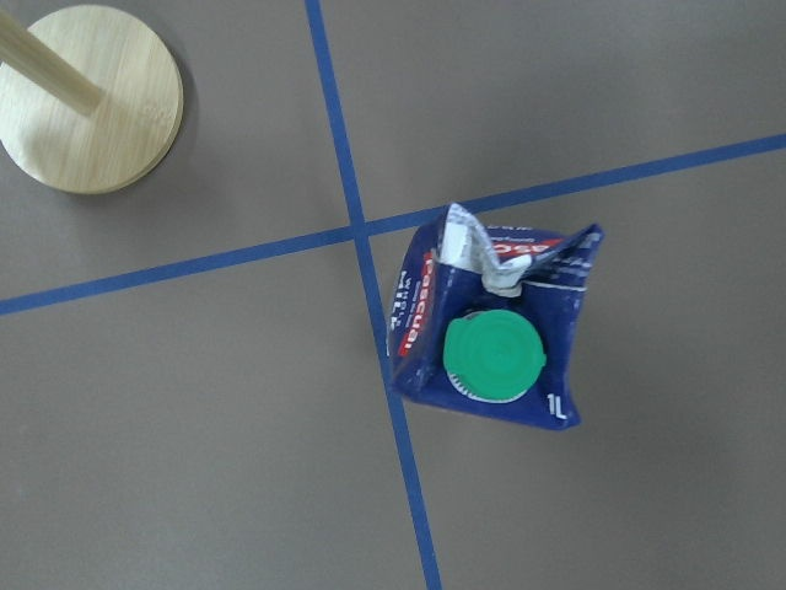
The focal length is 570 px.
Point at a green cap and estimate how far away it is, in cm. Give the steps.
Position in the image: (493, 353)
Endpoints: (447, 371), (541, 342)
Apparent span = √((541 − 447)² + (371 − 342)²) = 98 px
Real span ≈ 3.6 cm
Depth = focal length × real span / apparent span = 570 × 3.6 / 98 = 20.9 cm
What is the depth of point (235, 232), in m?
0.401
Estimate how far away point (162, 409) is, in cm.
39.6
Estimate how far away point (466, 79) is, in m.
0.405
